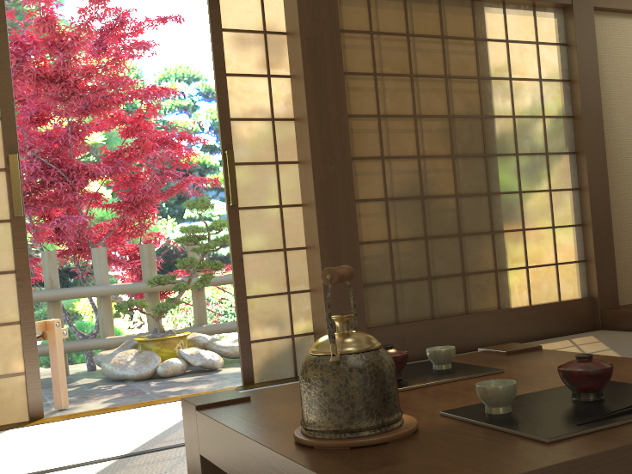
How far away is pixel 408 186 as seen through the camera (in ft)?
15.2

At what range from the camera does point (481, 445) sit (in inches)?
45.7

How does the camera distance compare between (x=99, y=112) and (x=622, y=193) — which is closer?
(x=622, y=193)

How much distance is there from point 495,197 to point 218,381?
2.20 m

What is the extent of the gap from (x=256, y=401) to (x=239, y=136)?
2.77 metres

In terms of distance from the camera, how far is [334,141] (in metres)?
4.34

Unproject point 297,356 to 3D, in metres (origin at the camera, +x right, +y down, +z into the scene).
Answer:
(-0.10, 0.69, 4.39)

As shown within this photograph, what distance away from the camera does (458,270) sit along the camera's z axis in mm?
4743

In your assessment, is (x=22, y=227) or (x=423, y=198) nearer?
(x=22, y=227)

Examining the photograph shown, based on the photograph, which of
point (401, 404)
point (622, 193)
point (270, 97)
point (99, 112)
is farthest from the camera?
point (99, 112)

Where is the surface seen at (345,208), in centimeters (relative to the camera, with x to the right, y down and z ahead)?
(17, -16, 434)

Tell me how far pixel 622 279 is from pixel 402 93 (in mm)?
2121

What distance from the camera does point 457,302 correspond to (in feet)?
15.5

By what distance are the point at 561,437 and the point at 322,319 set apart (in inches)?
125

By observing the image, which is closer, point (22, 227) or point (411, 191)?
point (22, 227)

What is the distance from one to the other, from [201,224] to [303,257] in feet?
20.6

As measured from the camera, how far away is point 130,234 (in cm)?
758

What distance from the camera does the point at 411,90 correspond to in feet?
15.4

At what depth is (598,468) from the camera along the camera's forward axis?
41.6 inches

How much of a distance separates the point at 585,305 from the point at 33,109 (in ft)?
16.7

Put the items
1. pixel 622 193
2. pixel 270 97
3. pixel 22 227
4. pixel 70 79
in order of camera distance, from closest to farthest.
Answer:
pixel 22 227
pixel 270 97
pixel 622 193
pixel 70 79

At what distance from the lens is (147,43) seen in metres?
6.09

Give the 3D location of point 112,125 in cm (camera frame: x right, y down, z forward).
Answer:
(-214, -117, 822)
